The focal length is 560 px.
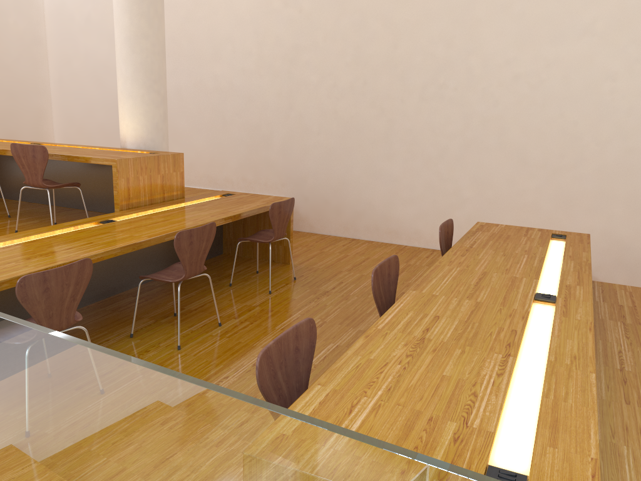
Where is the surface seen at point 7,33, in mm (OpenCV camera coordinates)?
(-3917, -2592, 6954)

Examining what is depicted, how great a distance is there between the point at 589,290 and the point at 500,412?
1.34 metres

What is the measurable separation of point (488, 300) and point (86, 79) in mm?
6635

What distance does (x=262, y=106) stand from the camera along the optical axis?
628cm

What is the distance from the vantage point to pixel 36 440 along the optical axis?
1646 mm

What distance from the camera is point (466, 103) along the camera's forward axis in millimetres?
5343

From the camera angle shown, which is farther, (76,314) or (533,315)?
(76,314)

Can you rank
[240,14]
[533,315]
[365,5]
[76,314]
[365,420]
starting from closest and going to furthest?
[365,420]
[533,315]
[76,314]
[365,5]
[240,14]

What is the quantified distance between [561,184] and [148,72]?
12.6 ft

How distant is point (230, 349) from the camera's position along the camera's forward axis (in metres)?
3.24

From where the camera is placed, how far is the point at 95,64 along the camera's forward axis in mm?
7184

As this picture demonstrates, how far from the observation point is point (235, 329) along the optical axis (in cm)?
354

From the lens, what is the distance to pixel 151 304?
3925 millimetres

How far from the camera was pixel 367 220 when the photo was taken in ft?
19.7

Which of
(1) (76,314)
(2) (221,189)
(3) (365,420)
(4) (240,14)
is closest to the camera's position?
(3) (365,420)

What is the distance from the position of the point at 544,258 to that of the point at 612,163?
2.36 m

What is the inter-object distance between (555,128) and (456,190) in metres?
1.06

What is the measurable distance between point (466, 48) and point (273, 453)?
16.0ft

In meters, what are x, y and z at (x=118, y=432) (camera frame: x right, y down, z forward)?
(-0.52, 0.50, 1.44)

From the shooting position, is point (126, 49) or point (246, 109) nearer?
point (126, 49)

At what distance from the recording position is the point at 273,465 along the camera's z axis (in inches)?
47.0

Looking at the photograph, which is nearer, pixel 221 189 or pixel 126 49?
pixel 126 49

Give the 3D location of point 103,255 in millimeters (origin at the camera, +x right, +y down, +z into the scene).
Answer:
(-1166, 79, 2984)
